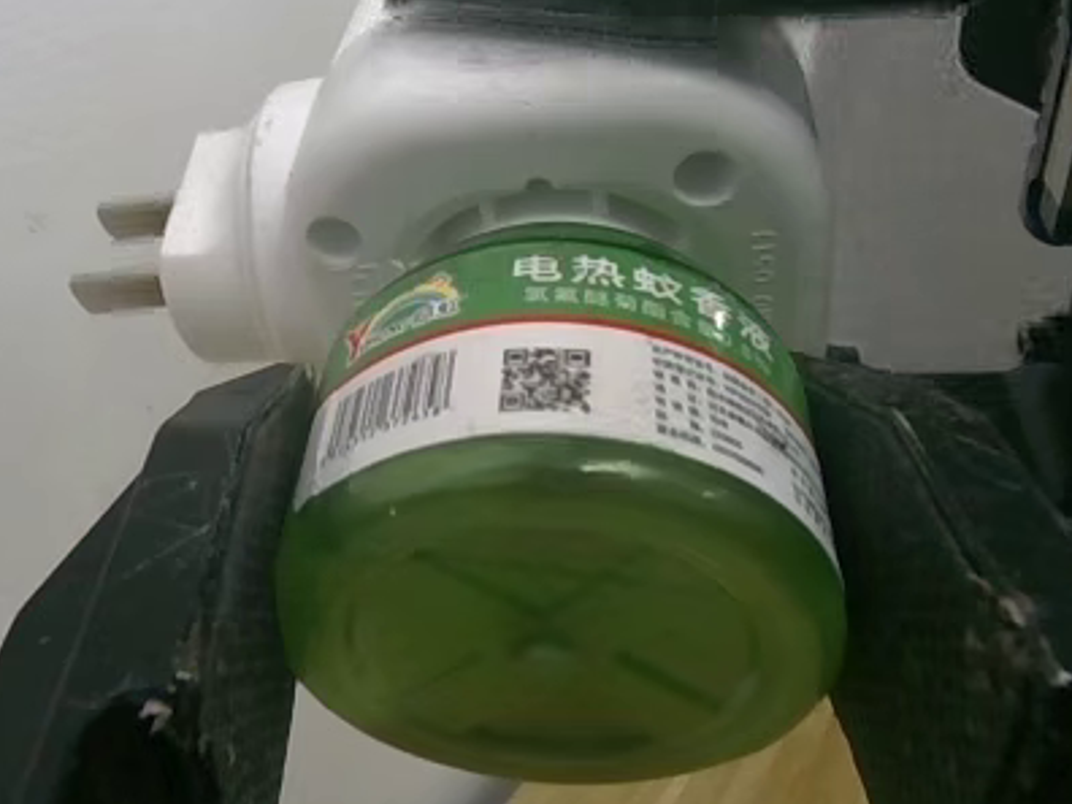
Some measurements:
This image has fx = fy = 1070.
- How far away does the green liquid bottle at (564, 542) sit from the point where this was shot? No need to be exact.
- 7 cm.
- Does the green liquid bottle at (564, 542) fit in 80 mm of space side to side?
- Yes.
